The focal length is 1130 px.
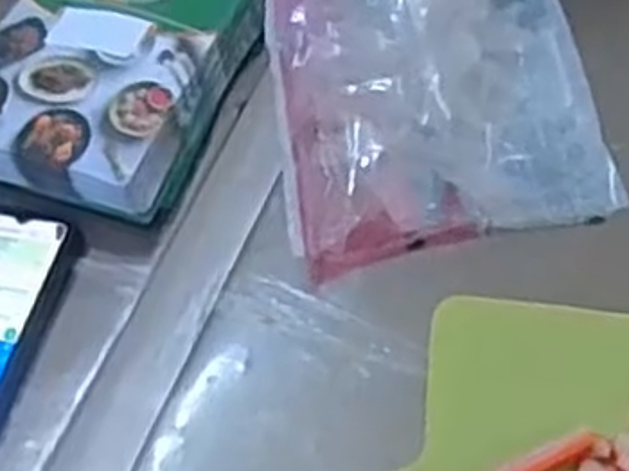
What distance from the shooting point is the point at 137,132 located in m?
0.739

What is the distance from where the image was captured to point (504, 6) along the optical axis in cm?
68.9

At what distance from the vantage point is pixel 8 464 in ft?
2.235

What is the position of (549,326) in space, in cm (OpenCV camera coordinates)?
(12.0, 4.6, 57.4)

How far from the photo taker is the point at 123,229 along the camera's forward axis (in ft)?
2.564

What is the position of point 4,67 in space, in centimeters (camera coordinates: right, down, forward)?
(-21.1, -11.5, 78.8)

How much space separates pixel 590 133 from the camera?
651mm

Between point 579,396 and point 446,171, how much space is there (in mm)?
154

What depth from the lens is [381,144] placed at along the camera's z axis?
1.984 feet

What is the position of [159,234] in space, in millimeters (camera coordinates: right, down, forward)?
(-103, -1, 766)

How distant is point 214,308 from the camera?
632 mm

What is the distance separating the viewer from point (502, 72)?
67.2cm

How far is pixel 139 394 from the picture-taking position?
629 mm
